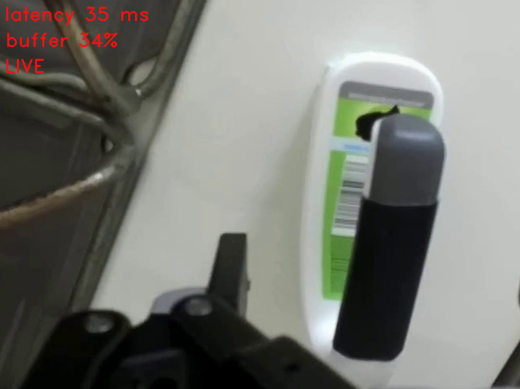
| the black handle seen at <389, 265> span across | 1.9 centimeters |
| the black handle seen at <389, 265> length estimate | 6.6 centimeters |
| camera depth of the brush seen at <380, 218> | 14.8 centimeters |
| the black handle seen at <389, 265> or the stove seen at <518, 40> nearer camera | the black handle |
